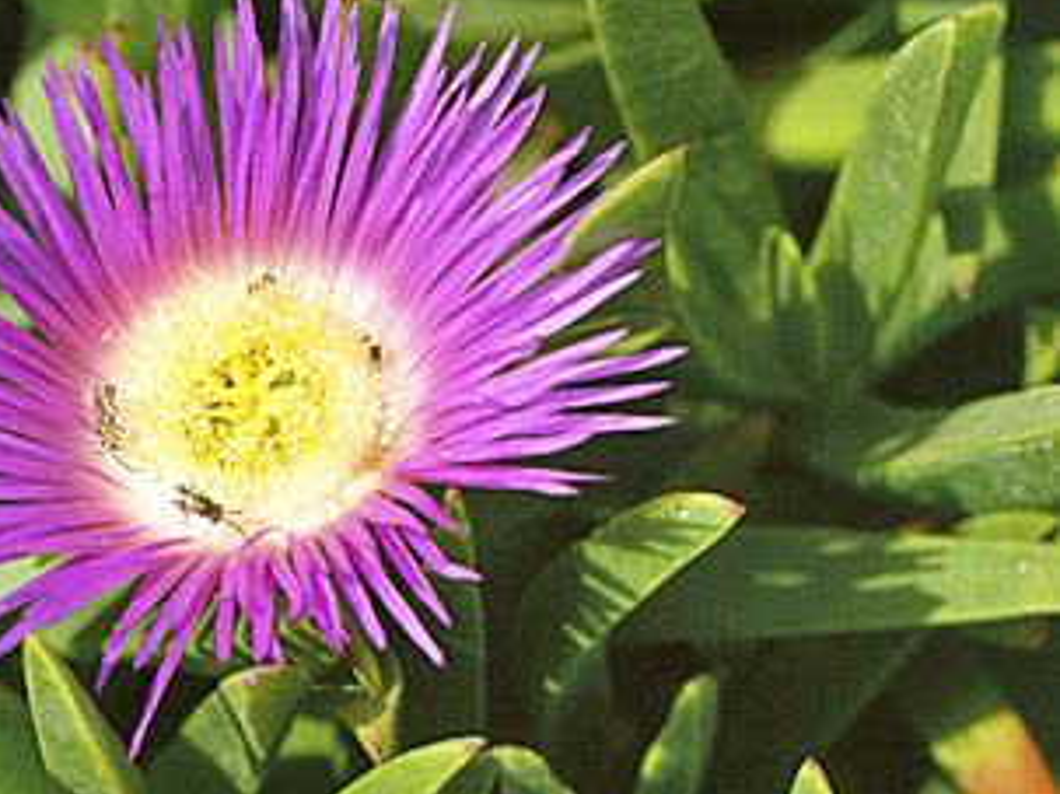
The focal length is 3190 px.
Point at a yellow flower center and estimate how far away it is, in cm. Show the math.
Position in the image: (250, 403)
Edges: (96, 400), (386, 407)
Apparent span = sqrt((386 - 96)^2 + (407 - 400)^2) = 290 px
Actual span: about 2.9 cm
Distance from the camera = focal length * actual span / apparent span = 3190 * 2.9 / 290 = 31.9 cm
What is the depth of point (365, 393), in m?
0.311
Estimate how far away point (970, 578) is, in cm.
30.6
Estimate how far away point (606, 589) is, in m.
0.294
